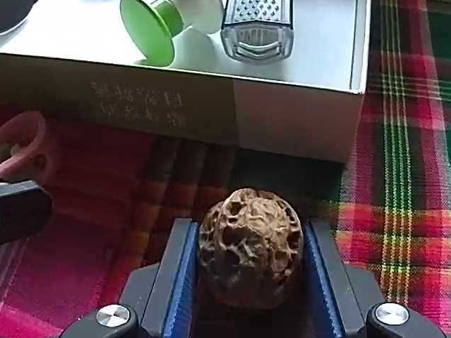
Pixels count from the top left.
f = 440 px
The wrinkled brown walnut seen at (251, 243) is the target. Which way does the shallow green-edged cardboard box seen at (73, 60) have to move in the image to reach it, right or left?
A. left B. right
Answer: B
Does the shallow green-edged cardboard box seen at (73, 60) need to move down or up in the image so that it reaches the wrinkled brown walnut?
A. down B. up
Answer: A
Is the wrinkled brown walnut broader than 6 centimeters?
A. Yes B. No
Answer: B
